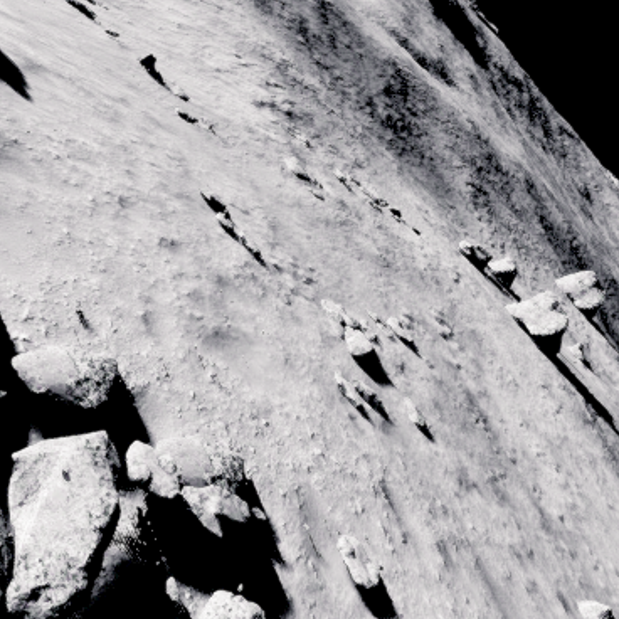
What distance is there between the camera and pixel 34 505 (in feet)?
11.1

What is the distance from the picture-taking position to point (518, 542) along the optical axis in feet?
38.5

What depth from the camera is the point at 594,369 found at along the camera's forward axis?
5807cm

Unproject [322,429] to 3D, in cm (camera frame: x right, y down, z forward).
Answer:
(11, 162, 811)

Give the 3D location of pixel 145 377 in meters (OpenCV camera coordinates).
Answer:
(-1.84, 0.74, 5.96)

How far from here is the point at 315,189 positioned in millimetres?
22367

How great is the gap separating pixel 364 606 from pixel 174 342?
3.38 meters

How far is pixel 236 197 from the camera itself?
1391 cm

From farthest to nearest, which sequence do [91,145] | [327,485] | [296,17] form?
1. [296,17]
2. [91,145]
3. [327,485]

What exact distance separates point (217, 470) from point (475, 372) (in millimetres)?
16015

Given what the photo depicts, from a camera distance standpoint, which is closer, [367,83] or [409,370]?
[409,370]

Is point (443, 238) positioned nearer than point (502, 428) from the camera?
No

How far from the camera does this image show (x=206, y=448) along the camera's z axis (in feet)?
17.2

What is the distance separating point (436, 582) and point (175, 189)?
316 inches

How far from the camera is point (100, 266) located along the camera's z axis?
6.65 m

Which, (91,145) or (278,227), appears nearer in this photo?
(91,145)

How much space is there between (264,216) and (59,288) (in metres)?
9.39

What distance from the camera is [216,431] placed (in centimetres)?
625

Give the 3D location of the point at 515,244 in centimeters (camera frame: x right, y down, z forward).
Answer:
(2755, -958, 7909)

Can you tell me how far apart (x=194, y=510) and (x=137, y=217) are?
5.39 meters

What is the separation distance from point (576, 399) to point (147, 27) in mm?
28554

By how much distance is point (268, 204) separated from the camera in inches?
623

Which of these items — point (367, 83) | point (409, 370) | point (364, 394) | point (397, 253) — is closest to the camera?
point (364, 394)
